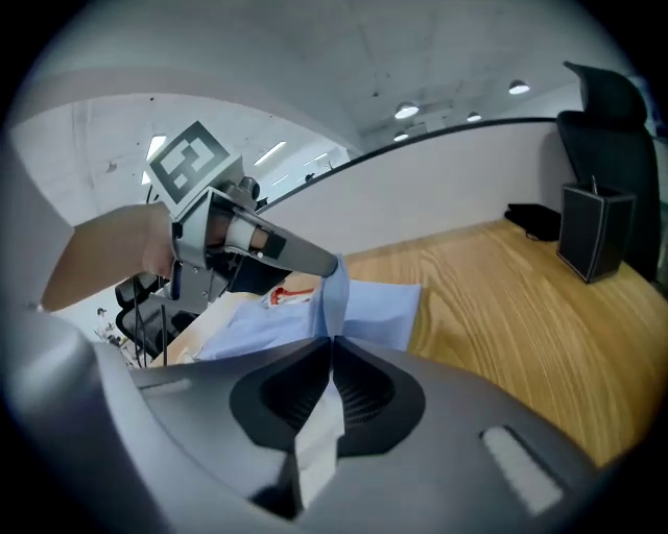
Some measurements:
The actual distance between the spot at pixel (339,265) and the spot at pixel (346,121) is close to 4.837m.
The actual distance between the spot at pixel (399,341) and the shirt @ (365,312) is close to 0.076m.
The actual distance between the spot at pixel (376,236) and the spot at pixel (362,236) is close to 0.039m.
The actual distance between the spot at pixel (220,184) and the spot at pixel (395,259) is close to 0.344m.
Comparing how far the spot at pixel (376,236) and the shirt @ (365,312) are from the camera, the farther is the spot at pixel (376,236).
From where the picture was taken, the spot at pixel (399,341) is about 0.160m away.
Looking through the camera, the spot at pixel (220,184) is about 0.098m away.
